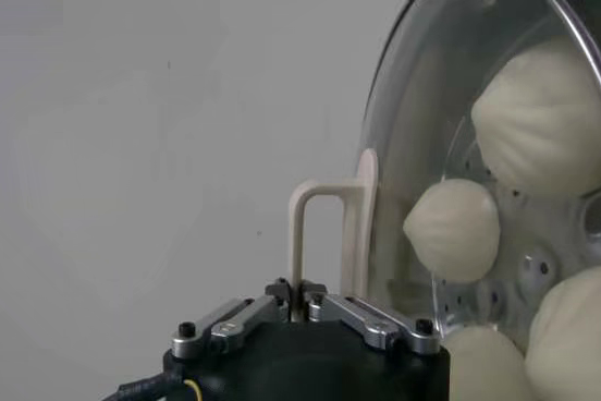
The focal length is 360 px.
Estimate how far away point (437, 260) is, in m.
0.26
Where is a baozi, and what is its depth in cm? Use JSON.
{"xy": [452, 221], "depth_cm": 24.8}
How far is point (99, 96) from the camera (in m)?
0.50
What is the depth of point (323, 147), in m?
0.51
